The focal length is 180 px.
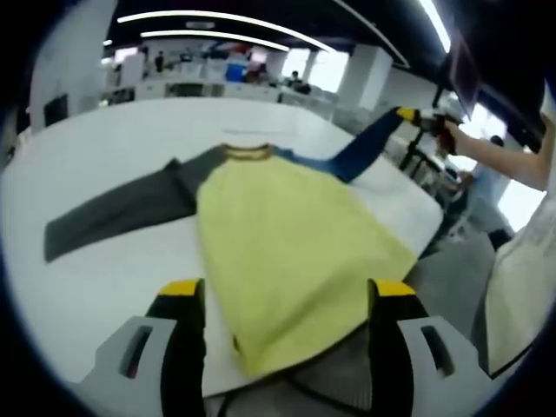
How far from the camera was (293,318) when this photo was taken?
0.169m

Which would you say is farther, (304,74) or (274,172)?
(304,74)

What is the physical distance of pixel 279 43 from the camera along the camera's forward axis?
5.086 meters

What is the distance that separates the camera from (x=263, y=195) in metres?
0.316

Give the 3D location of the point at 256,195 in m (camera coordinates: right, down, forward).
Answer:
(-0.049, -0.012, 0.311)

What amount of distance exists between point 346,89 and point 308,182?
4.621 meters

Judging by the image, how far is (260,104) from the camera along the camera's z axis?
972 millimetres

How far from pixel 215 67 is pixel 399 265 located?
263.8cm

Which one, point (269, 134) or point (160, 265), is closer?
point (160, 265)

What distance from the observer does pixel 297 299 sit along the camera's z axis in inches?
7.30

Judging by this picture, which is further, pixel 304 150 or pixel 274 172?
pixel 304 150

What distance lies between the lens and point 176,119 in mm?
520

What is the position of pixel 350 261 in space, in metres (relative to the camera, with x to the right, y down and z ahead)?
(0.096, 0.087, 0.252)

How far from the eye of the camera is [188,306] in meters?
0.077

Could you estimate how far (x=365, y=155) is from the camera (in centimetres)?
44.0

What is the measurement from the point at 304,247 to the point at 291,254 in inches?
1.02

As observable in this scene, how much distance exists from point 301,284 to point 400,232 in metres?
0.289
